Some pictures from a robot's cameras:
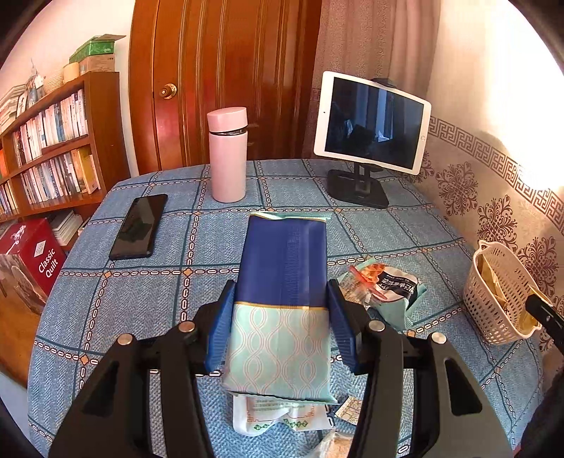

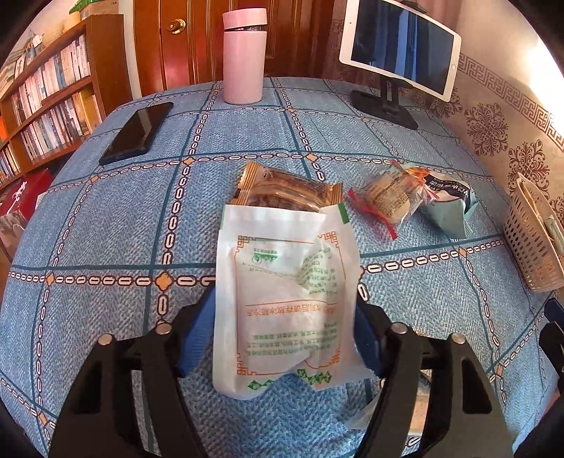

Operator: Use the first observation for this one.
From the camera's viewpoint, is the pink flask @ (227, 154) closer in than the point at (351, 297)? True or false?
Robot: false
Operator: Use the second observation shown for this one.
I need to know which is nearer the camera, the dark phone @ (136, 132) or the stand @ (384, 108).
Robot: the dark phone
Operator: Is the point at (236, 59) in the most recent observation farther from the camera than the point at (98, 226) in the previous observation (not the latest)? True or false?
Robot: false
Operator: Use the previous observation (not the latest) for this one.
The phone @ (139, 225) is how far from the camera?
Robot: roughly 0.303 meters
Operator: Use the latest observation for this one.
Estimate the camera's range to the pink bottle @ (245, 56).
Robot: roughly 0.237 meters
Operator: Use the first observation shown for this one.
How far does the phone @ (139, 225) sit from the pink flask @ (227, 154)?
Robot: roughly 0.188 meters
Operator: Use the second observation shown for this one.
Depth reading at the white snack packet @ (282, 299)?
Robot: roughly 0.105 meters
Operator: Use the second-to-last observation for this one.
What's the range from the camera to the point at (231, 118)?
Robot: roughly 0.292 meters
